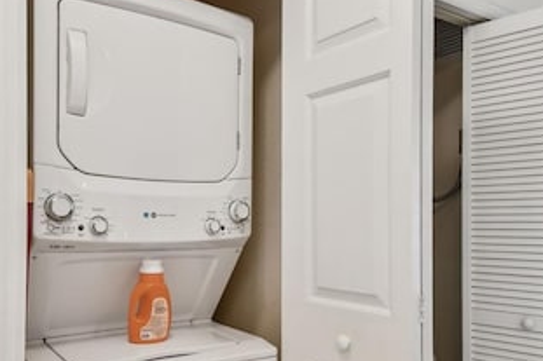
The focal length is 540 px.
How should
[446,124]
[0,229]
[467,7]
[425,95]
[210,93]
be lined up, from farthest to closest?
1. [446,124]
2. [467,7]
3. [210,93]
4. [425,95]
5. [0,229]

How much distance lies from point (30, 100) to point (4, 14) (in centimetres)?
29

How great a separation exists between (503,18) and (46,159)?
1.91m

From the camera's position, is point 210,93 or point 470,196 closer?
point 210,93

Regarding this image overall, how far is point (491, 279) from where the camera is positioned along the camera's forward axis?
89.7 inches

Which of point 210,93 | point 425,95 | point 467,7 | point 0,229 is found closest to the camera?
point 0,229

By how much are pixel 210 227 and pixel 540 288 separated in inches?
53.0

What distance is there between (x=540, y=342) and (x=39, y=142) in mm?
1941

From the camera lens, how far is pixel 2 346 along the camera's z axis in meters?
1.06

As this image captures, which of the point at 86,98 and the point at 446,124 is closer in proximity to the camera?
the point at 86,98

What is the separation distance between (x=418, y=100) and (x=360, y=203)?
0.30 m

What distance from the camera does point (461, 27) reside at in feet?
8.34

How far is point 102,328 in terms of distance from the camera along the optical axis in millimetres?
1620

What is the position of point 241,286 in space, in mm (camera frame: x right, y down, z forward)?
(-112, 390, 1951)

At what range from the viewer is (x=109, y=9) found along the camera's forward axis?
1458mm

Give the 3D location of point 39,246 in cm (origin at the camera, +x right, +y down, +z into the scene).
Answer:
(-60, 17, 134)

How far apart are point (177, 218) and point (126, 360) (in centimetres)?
42

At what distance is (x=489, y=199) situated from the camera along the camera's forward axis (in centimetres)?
229

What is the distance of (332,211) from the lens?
1.53 m

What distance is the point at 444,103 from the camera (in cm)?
289

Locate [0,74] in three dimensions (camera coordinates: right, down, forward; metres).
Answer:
(-0.56, -0.22, 1.09)

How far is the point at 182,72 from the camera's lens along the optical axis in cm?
160

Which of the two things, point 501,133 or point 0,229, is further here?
point 501,133
